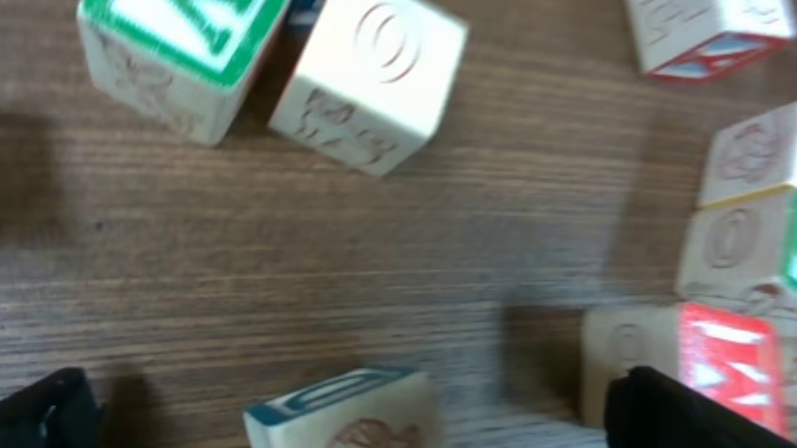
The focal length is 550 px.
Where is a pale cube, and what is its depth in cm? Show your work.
Position in the image: (362, 107)
Opposite edges: (308, 44), (445, 108)
Apparent size = √((445 - 308)² + (108 - 44)²) = 151 px
Real size ≈ 3.1 cm
Distance from the camera = focal length × real size / apparent size = 550 × 3.1 / 151 = 11.3 cm
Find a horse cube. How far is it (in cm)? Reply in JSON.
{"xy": [707, 5], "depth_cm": 15.7}
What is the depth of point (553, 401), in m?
0.141
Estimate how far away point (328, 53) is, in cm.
10.8
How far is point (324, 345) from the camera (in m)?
0.125
